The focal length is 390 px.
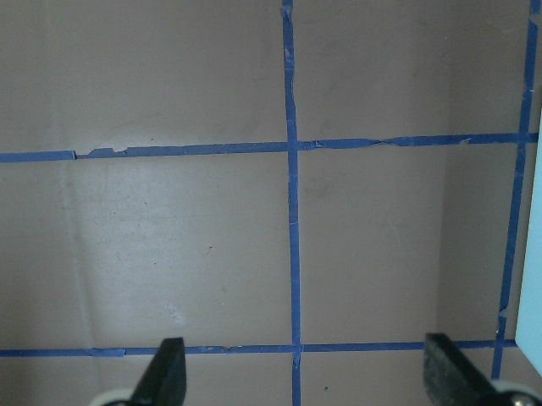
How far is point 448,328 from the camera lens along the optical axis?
45.7 centimetres

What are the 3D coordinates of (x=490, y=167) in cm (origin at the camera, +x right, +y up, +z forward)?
(22.8, 3.8, 41.2)

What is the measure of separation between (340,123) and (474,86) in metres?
0.138

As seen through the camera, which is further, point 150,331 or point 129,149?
point 150,331

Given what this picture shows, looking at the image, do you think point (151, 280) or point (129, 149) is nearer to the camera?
point (129, 149)

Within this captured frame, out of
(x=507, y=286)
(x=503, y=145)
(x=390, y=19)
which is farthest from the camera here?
(x=507, y=286)

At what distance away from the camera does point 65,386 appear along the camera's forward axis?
491 millimetres

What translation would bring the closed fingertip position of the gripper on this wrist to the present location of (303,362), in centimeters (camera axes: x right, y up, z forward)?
(2.5, -13.4, 31.3)

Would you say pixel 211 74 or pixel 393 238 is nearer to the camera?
pixel 211 74

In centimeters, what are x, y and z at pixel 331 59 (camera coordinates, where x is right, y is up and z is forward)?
(5.8, 14.3, 39.1)

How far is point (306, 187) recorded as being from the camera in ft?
1.386

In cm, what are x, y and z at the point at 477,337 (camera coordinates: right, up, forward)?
(23.8, -15.7, 45.8)

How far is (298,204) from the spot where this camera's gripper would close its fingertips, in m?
0.273

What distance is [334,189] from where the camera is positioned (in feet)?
1.386

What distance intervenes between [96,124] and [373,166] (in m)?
0.294

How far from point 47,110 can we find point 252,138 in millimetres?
216

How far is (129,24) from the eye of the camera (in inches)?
15.29

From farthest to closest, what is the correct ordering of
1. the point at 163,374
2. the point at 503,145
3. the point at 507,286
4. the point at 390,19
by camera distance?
the point at 507,286
the point at 503,145
the point at 390,19
the point at 163,374

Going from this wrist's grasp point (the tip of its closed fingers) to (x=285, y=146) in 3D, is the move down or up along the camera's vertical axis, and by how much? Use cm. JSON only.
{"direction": "up", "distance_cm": 11.7}

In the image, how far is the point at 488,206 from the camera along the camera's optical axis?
0.422 m

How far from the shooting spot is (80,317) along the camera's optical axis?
0.467 metres

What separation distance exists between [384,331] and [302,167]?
0.714 ft

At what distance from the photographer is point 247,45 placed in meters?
0.390

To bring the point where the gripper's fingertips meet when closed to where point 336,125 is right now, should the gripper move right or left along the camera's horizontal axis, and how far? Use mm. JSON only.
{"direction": "right", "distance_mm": 54}

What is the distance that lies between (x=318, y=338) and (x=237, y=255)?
0.140 m

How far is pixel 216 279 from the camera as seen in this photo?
451 mm

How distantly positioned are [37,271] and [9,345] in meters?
0.111
